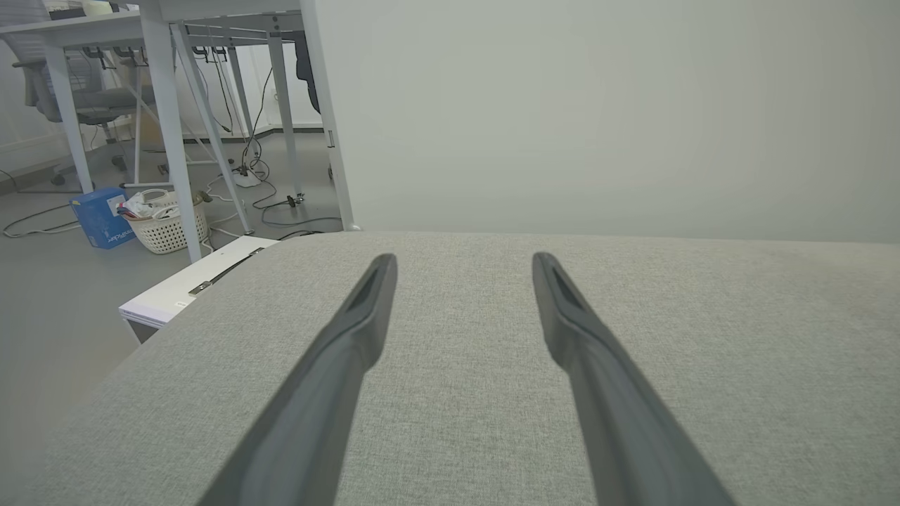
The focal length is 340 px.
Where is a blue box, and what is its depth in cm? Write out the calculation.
Location: (98, 218)
Edges: (95, 190), (112, 248)
Size in the image = √((112 - 95)² + (248 - 190)²) = 60 px
Actual size ≈ 23.7 cm
Depth = focal length · actual size / size in the image = 340 · 23.7 / 60 = 134.3 cm
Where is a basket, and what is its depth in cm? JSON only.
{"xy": [164, 221], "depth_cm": 121.6}
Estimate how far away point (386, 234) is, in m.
0.504
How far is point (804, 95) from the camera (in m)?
0.521
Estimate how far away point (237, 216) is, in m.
1.516
